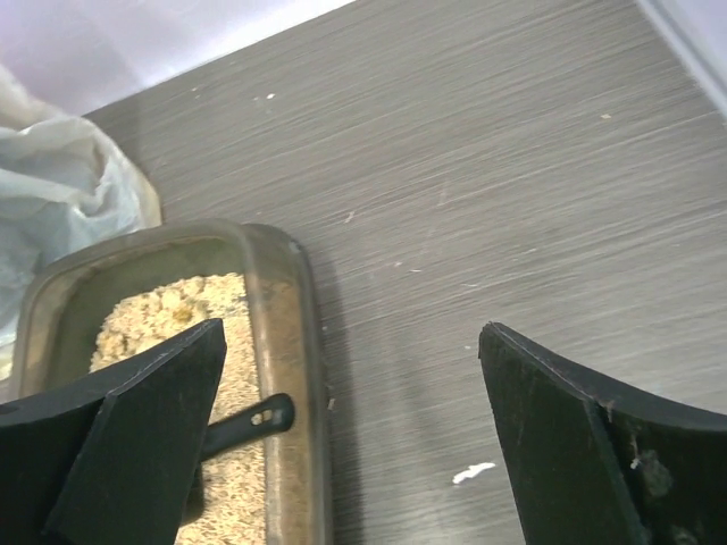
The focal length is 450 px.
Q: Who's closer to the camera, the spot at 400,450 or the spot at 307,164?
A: The spot at 400,450, I think.
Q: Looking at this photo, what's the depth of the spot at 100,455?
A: Close to 3.1 inches.
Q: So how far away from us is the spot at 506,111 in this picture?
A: The spot at 506,111 sits about 17.1 inches away.
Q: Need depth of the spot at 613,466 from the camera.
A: Maybe 2.9 inches.
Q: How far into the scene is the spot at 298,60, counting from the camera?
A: The camera is 21.5 inches from the spot at 298,60.
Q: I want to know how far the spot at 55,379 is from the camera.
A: About 15.6 inches from the camera.
